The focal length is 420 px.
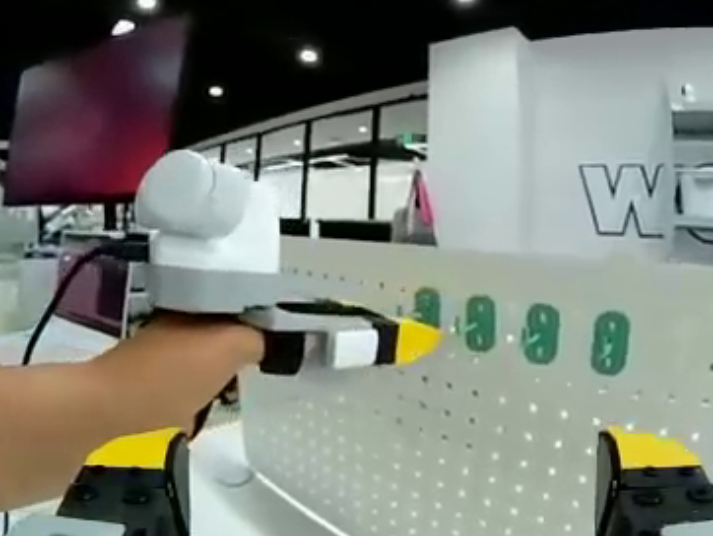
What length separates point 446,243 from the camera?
2768 millimetres

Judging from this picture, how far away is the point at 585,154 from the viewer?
7.625ft

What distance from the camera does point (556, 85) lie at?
7.915 feet

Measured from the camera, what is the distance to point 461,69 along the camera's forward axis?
260.9cm

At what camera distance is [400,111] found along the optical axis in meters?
3.93

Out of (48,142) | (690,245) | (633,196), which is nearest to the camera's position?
(48,142)

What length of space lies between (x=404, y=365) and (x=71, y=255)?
0.91 meters

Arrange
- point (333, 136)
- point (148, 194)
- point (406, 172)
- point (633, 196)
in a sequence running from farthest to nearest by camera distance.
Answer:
1. point (333, 136)
2. point (406, 172)
3. point (633, 196)
4. point (148, 194)

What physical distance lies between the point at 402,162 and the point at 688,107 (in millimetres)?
2780

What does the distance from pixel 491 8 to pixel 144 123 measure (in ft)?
10.21

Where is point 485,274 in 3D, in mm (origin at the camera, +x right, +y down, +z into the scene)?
(98, 6, 309)

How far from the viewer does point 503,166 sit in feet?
8.05

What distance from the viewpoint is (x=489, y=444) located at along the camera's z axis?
0.31 metres

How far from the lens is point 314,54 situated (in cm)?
336.7

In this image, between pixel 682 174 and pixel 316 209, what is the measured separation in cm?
387.0

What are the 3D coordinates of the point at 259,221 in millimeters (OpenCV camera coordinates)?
(-48, -22, 201)

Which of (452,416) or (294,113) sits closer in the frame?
(452,416)

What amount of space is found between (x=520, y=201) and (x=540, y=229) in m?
0.29

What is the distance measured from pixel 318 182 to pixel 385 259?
4.53m

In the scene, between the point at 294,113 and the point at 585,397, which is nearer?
the point at 585,397

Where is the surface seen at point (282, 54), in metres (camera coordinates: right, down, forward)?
(-0.828, -2.259, 3.992)

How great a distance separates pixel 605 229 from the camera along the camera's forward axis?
2268 millimetres

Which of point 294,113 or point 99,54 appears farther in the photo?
point 294,113
